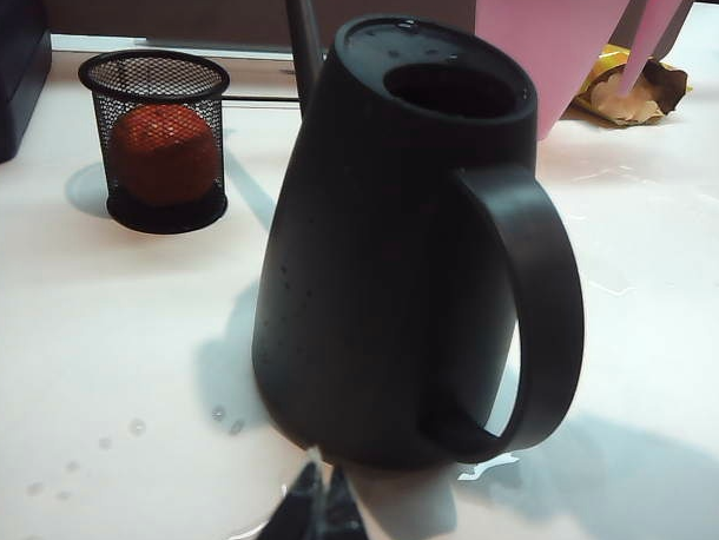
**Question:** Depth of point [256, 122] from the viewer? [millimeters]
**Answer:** 529 mm

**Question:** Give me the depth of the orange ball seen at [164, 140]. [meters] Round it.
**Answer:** 0.34 m

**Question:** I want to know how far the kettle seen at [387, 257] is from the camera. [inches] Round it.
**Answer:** 8 in

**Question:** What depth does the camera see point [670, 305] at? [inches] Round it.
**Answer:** 15 in

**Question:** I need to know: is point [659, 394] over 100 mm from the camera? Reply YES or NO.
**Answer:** YES

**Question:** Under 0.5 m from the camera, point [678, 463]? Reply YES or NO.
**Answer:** YES

